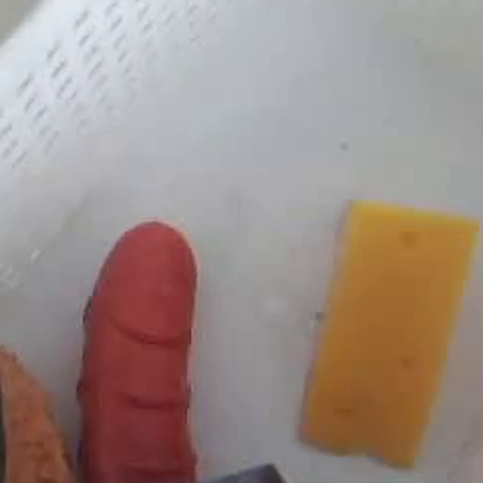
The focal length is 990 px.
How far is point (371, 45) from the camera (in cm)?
31.2
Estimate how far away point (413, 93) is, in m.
0.31
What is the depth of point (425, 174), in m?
0.30
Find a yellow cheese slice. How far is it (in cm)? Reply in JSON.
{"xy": [389, 329], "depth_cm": 25.1}
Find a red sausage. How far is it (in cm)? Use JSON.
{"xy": [139, 359], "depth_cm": 24.6}
